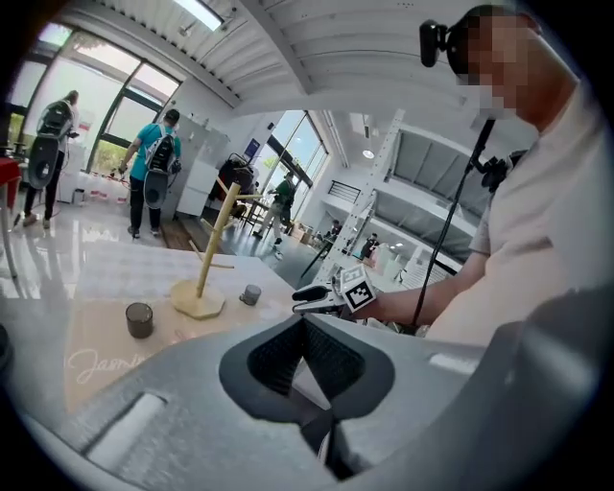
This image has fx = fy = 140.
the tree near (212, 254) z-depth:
34 centimeters
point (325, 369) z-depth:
8 centimeters
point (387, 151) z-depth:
63 centimeters
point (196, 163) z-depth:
206 centimeters
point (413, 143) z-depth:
67 centimeters
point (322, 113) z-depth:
397 centimeters
